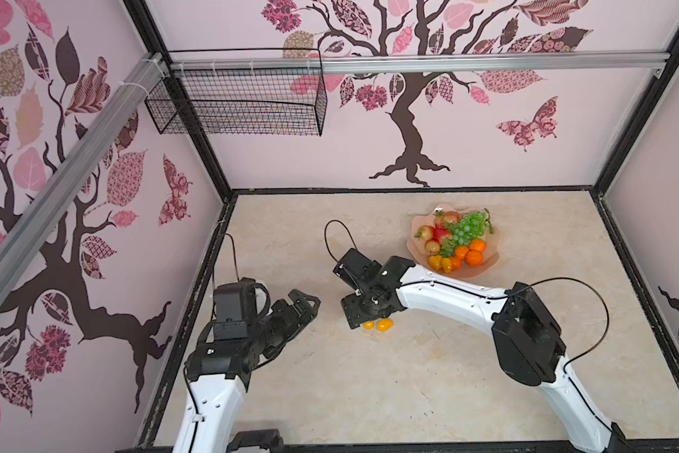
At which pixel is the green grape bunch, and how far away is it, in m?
(471, 226), 1.044 m
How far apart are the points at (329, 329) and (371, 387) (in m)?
0.173
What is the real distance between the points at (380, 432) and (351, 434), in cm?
5.8
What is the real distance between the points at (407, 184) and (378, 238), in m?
0.230
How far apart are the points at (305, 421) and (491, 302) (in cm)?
50.7
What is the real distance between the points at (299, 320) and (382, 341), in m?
0.283
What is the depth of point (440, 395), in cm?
85.1
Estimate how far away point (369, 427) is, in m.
0.813
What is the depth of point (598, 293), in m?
0.566
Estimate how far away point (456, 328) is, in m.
0.948
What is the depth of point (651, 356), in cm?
90.2
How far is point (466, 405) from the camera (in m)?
0.839
